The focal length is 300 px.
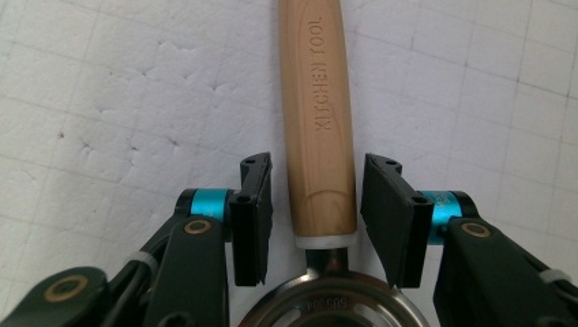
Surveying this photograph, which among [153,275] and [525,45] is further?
[525,45]

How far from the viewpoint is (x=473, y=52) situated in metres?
0.12

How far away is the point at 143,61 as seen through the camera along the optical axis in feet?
0.35

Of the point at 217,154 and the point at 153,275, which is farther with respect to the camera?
the point at 217,154

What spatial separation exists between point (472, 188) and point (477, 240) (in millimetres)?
65

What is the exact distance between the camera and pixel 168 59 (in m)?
0.11

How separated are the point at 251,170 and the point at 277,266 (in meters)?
0.04

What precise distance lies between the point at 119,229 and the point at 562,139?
0.18 metres

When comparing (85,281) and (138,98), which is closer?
(85,281)

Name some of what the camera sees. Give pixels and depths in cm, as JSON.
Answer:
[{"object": "handle", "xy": [316, 102], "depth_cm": 9.7}]

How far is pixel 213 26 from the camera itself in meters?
0.11

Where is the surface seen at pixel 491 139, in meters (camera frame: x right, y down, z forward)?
(0.082, -0.010, 0.120)

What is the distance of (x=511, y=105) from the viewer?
0.399 feet

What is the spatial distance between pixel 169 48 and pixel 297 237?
0.271 feet

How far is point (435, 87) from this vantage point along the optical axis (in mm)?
119

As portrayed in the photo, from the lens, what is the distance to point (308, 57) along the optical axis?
99mm

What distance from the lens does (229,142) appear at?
10.9 cm

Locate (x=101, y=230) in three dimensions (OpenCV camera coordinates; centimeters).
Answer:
(-6.5, 2.4, 10.2)
